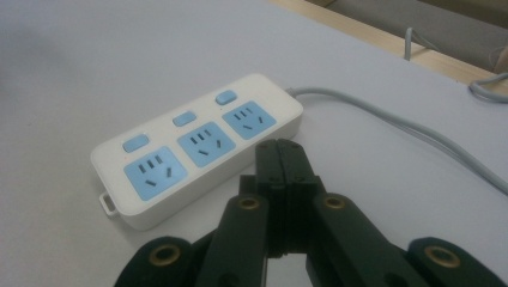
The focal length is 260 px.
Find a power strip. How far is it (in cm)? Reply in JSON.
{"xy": [168, 159], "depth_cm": 19.0}
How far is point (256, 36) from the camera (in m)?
0.36
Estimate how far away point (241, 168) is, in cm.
21.7
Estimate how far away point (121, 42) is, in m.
0.33
